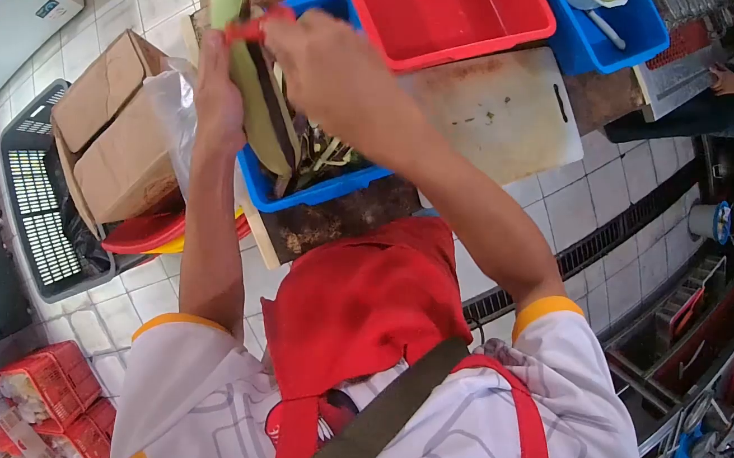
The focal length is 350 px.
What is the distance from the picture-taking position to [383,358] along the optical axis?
0.840 feet

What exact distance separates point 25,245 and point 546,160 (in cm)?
155.9

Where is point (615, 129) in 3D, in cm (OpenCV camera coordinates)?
(137.9, -49.1, 146.5)

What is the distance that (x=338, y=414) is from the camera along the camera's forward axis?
0.21 m

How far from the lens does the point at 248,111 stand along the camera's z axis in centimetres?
30.1

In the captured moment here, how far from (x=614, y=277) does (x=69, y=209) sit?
8.713 feet

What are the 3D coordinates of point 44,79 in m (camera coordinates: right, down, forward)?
(-2.004, -0.879, 1.276)

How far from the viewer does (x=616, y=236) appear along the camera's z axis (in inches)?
63.65

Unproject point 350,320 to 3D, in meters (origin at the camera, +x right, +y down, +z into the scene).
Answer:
(-0.013, 0.082, 0.299)

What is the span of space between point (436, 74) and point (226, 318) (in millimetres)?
491

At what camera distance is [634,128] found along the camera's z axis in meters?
1.44

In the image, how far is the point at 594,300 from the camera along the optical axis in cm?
164.8

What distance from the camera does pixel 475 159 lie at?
0.57 m

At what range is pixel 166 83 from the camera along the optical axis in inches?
16.68

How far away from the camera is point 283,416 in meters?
0.21

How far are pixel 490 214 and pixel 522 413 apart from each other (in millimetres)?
163
